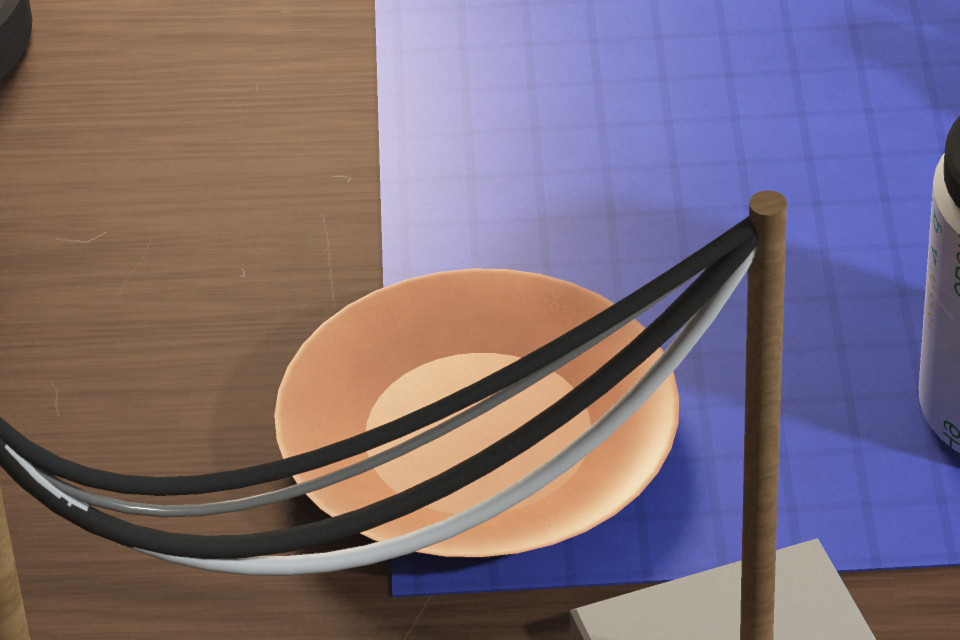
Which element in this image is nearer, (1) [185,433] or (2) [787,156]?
(1) [185,433]

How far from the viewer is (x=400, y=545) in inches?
45.92

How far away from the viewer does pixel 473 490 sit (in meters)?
1.379

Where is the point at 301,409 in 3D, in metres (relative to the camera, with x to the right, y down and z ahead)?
(-0.072, 0.036, 1.399)

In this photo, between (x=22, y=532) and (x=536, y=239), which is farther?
(x=536, y=239)

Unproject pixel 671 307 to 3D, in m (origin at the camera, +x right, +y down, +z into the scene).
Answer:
(0.063, -0.004, 1.138)

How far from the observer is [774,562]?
123.6cm

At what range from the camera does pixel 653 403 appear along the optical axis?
4.574 ft

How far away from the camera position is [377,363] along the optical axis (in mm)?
1427

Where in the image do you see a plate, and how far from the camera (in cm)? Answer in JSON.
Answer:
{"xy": [444, 354], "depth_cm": 143.5}

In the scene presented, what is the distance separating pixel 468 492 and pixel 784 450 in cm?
13.0

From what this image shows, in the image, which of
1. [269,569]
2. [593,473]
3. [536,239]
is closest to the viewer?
[269,569]

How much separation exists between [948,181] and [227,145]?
1.226 feet

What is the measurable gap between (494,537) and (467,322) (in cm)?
12.6

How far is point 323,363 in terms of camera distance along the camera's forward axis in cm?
141.9

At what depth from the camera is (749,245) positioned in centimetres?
112.5

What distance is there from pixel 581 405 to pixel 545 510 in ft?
0.722

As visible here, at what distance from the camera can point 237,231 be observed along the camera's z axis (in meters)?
1.503
